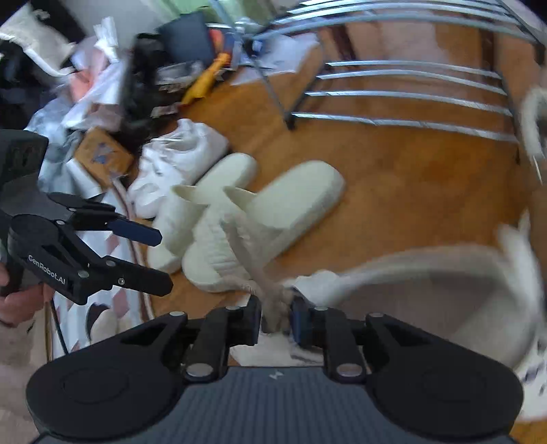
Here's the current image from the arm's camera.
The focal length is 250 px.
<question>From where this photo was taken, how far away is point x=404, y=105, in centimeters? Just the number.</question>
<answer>38.7</answer>
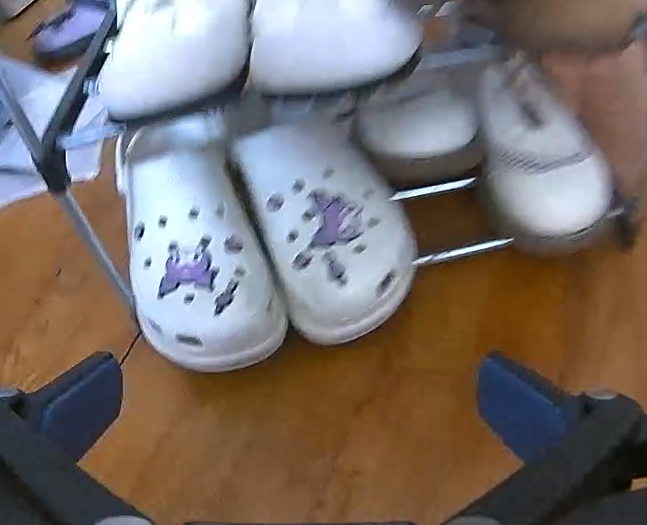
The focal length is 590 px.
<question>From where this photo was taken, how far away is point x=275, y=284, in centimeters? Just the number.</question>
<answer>42.0</answer>
